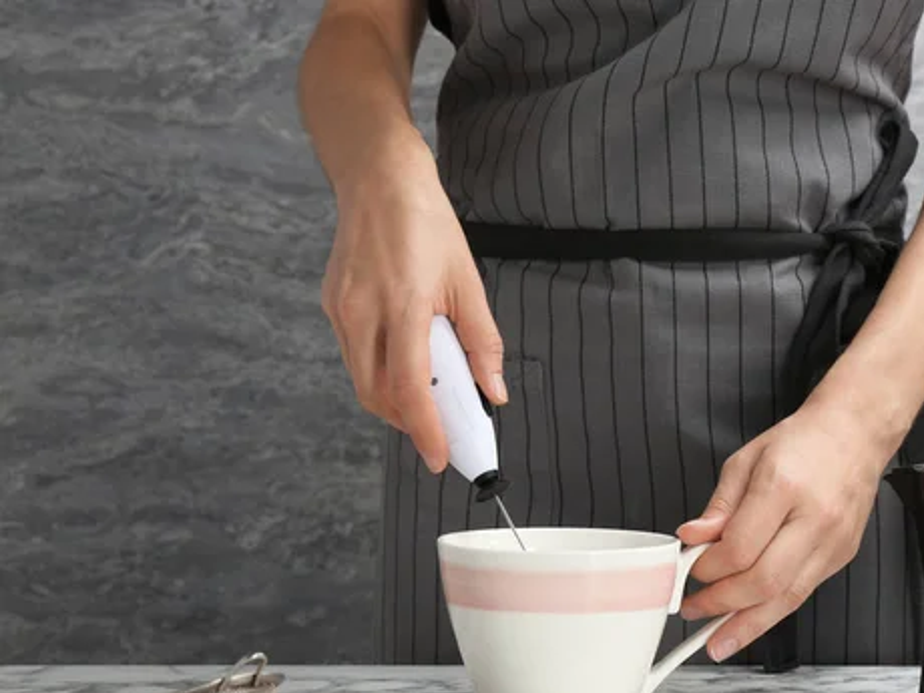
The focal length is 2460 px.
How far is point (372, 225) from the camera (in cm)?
146.0
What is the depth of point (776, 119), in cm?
166.5
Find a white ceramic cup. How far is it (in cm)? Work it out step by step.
Pixel: (565, 623)
Edges: (452, 623), (730, 615)
Size in the image = √((730 − 452)² + (623 − 615)²) = 278 px
True size ≈ 14.9 cm
Depth = focal length × true size ÷ size in the image = 2460 × 14.9 ÷ 278 = 131.8 cm
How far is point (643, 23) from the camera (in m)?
1.673
